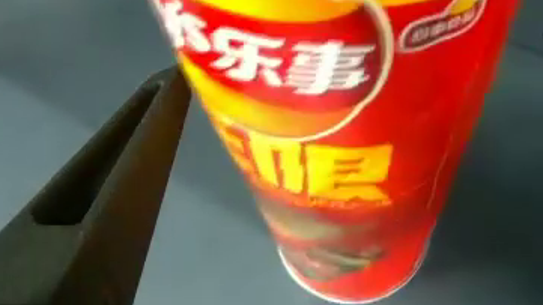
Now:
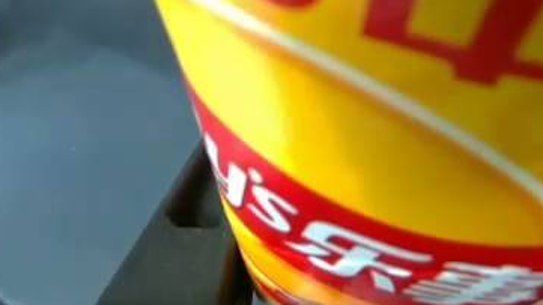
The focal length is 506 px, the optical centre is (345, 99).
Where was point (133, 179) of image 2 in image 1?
hidden
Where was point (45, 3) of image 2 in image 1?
out of view
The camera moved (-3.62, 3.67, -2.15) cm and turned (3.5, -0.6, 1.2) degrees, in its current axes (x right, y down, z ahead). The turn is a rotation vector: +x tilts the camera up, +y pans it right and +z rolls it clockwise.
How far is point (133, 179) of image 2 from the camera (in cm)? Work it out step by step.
Same point in image 1: hidden, so can't triangulate
Depth ~ 25.0 cm
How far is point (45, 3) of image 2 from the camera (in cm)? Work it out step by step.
Same point in image 1: out of view, so can't triangulate
Depth ~ 32.3 cm
